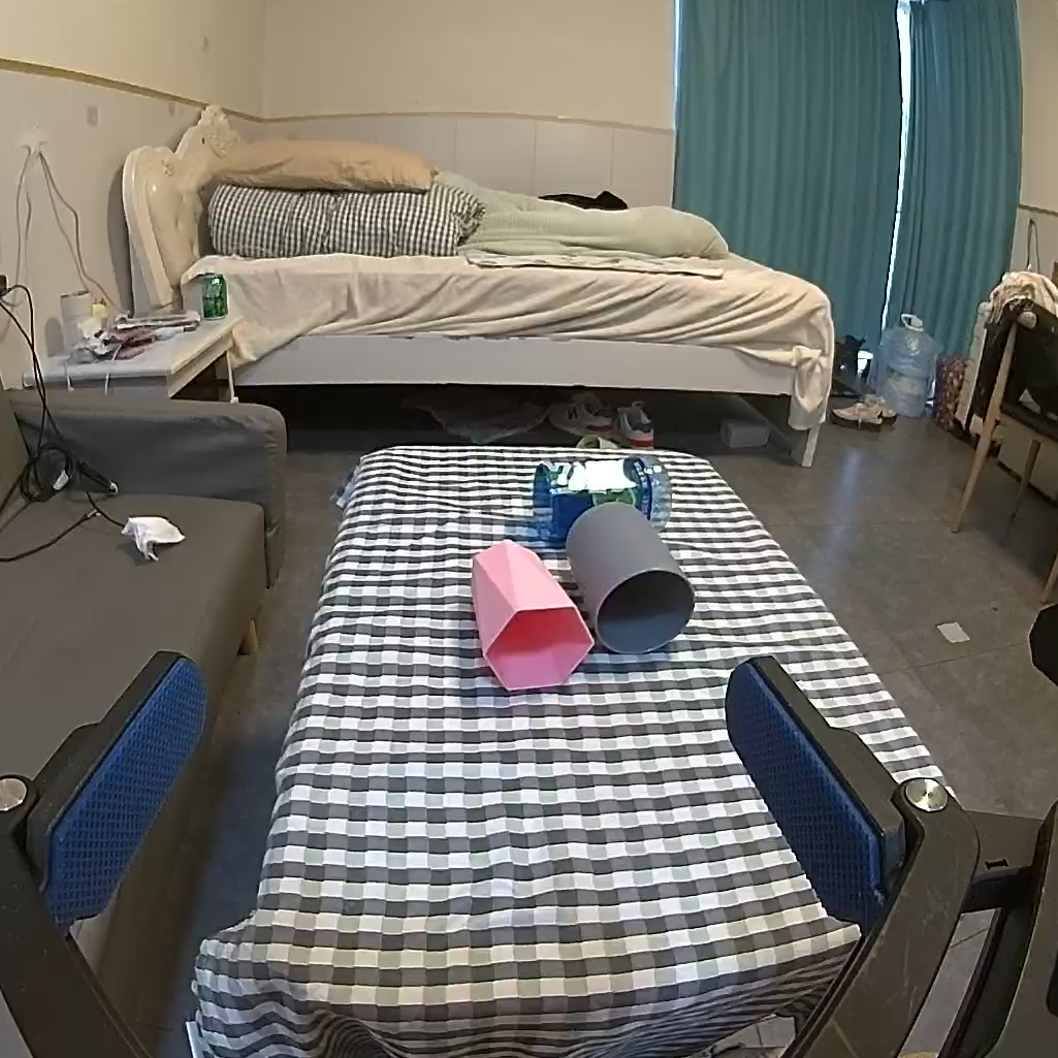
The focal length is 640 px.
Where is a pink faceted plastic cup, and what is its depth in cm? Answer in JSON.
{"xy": [526, 626], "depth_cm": 36.7}
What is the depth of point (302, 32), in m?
2.516
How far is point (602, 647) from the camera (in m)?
0.419
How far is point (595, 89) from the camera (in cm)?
272.6
